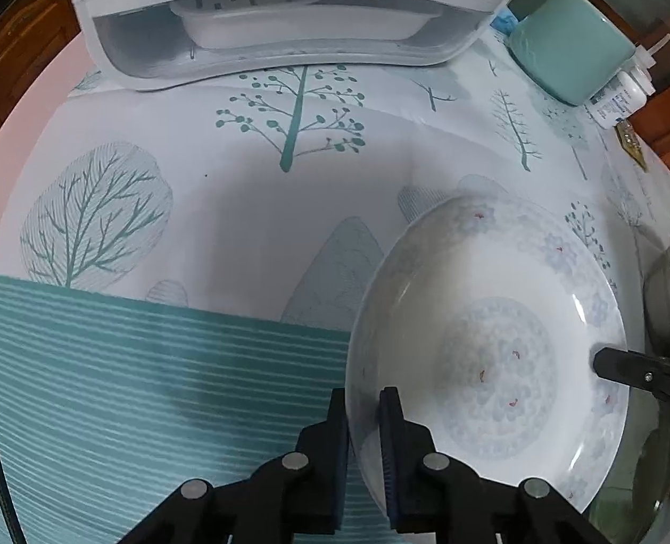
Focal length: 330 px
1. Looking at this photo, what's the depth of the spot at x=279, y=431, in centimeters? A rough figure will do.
12 centimeters
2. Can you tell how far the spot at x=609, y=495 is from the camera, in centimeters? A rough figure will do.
14 centimeters
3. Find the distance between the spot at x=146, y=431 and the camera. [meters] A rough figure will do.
0.11 meters
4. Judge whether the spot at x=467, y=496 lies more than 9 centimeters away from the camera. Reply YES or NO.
NO
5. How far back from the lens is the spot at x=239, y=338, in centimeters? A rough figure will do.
13 centimeters
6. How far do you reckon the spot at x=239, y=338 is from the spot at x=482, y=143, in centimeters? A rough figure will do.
19 centimeters
